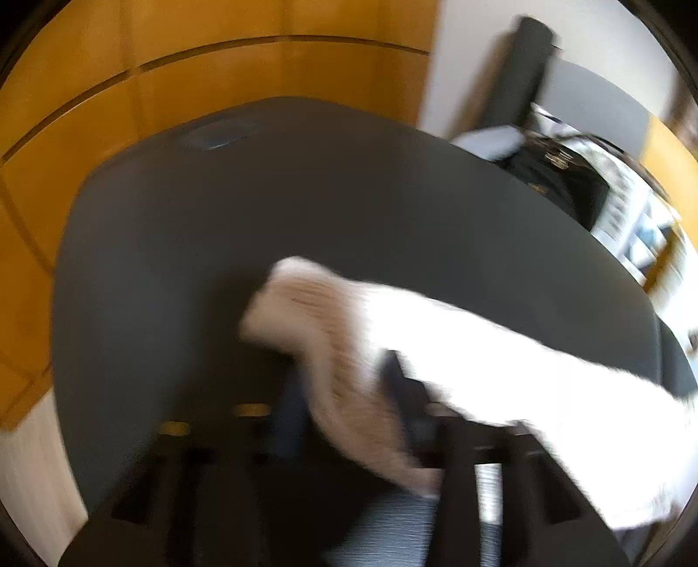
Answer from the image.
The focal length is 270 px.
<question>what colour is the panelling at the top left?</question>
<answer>orange-brown</answer>
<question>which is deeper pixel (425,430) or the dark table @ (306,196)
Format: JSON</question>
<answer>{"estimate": "dark table @ (306,196)"}</answer>
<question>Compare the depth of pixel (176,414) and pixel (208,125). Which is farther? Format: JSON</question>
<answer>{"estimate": "pixel (208,125)"}</answer>
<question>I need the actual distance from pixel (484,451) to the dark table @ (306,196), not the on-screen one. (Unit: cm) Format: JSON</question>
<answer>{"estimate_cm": 19.6}</answer>
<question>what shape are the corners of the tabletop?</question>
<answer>rounded</answer>
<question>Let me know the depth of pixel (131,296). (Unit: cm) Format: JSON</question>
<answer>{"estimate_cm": 12.7}</answer>
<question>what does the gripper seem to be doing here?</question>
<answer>handling a piece of cloth</answer>
